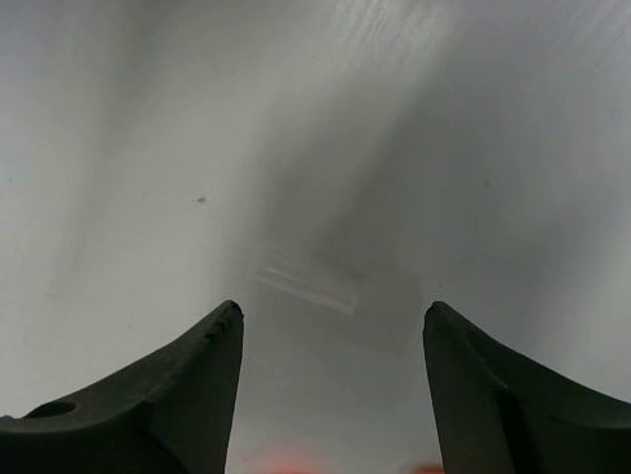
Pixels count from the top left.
- Kindly provide the distance between the spot at <139, 295> and the spot at <59, 173>. [mm]
- 49 millimetres
- Kindly provide the distance between the spot at <342, 196> and the spot at <479, 472>. [mm]
- 82 millimetres
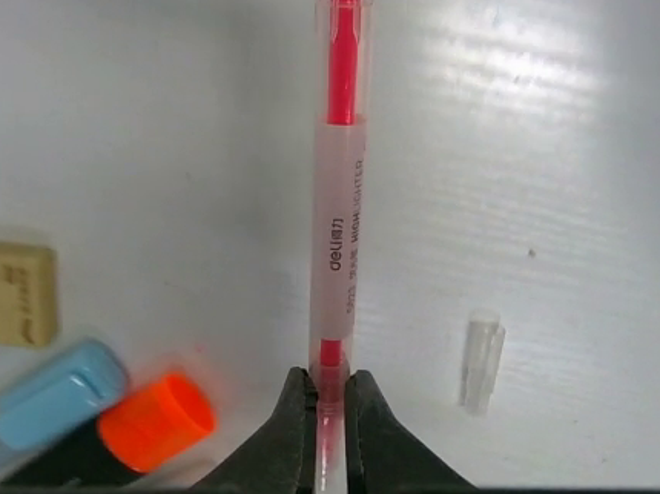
- Kindly provide the distance between the spot at <120, 401> and the spot at <209, 240>. [mm]
- 66 millimetres
- Kindly provide the distance between the spot at <126, 141> and the spot at <507, 387>. [mm]
- 146 millimetres
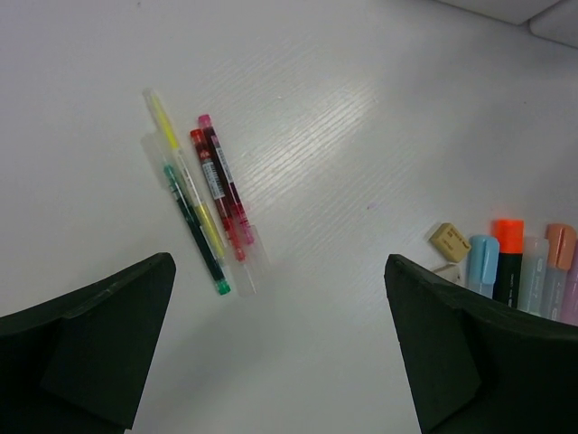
- Kindly provide the distance between the spot at <357, 318> and the spot at <317, 381>. [mm]
- 64 millimetres
- Kindly provide the distance between the spot at <181, 155> and the spot at <480, 49>. [mm]
- 302 millimetres
